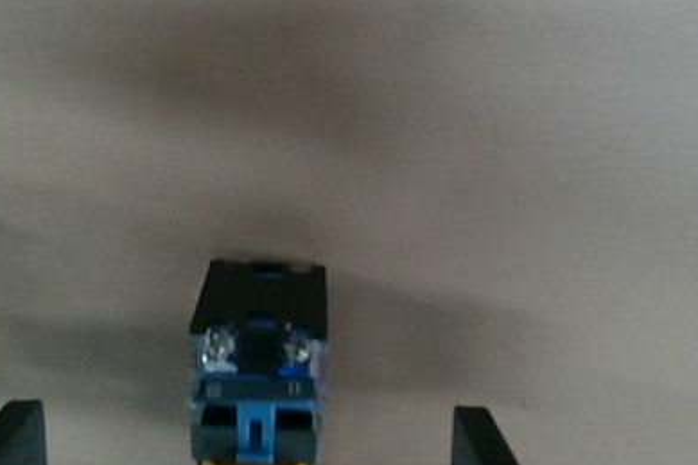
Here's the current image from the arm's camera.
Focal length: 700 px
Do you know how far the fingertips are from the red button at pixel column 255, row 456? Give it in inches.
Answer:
0.5
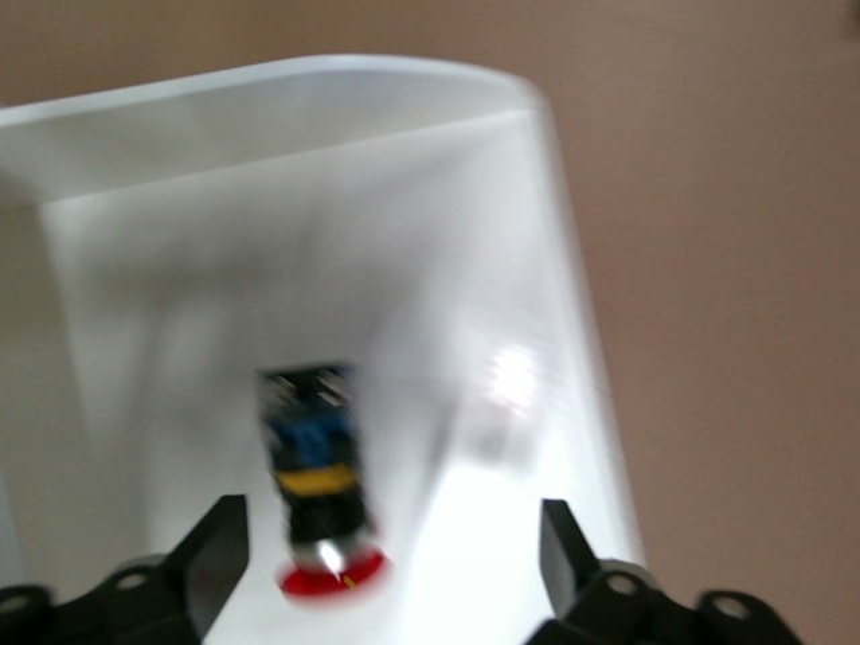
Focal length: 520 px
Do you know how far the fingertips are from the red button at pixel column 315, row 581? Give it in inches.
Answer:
2.3
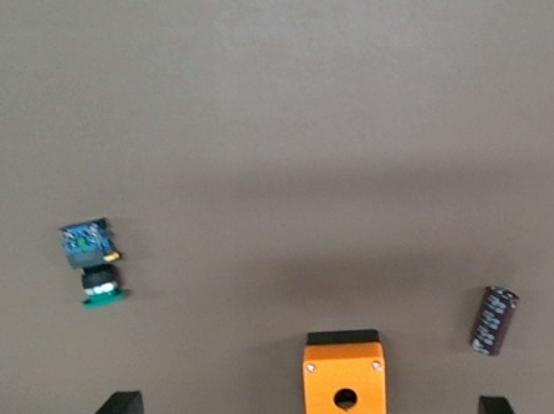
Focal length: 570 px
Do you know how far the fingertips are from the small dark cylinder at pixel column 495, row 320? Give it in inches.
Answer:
15.9
